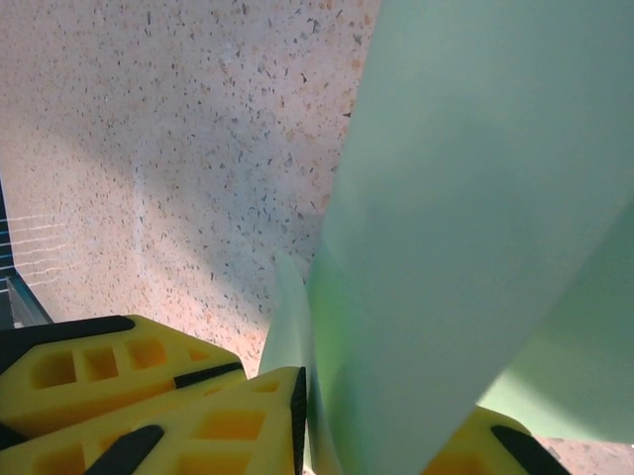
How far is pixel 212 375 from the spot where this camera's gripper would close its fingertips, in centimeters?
4.0

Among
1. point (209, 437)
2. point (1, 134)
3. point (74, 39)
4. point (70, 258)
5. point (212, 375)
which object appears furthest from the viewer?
point (1, 134)

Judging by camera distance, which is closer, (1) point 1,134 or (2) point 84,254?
(2) point 84,254

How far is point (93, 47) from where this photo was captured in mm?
227

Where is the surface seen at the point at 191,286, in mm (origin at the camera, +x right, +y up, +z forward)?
(-65, -23, 200)

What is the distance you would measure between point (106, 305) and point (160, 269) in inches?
4.34

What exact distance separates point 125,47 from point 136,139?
0.152 ft

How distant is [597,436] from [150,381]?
0.11 meters

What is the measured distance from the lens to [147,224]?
8.71 inches

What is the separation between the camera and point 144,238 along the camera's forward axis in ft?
0.75

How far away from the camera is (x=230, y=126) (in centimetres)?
15.4

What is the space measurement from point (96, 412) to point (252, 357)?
80 mm

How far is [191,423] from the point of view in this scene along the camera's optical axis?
0.06 m

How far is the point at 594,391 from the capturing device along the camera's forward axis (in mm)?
84

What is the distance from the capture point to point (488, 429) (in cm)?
6.1

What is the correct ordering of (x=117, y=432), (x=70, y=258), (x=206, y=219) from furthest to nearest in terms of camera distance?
1. (x=70, y=258)
2. (x=206, y=219)
3. (x=117, y=432)

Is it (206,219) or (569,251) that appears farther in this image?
(206,219)

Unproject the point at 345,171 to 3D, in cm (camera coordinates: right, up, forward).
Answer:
(0.8, 2.2, 12.0)

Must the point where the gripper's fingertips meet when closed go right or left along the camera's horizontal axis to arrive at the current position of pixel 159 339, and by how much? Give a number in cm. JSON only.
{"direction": "left", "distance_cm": 5.0}

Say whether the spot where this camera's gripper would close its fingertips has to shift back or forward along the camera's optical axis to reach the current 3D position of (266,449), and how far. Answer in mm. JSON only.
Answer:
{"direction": "back", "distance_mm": 37}

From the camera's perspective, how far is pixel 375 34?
0.344ft

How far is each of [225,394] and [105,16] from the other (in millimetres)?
227

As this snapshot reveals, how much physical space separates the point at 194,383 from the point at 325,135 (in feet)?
0.28

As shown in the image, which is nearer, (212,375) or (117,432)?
(117,432)

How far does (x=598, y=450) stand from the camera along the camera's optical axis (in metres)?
0.09

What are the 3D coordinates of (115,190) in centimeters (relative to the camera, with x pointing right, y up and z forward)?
(-12.8, 3.2, 24.3)

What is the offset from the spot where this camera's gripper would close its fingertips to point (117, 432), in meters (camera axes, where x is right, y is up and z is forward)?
(-0.050, -0.012, 0.001)
